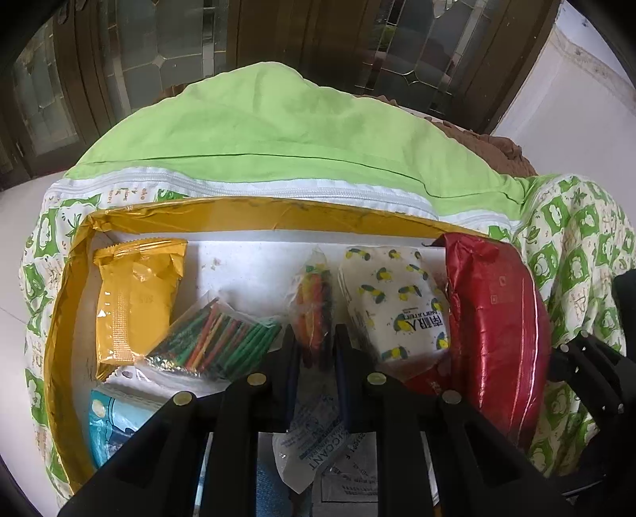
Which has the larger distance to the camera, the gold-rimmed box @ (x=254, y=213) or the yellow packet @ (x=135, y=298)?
the gold-rimmed box
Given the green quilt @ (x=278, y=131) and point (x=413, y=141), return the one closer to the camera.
the green quilt @ (x=278, y=131)
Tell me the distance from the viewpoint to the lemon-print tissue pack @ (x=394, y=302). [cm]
11.3 centimeters
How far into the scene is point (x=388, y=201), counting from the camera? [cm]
15.5 centimeters
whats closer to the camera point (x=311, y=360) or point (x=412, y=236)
point (x=311, y=360)
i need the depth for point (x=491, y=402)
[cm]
7.5 centimeters
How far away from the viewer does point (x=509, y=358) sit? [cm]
7.9 centimeters
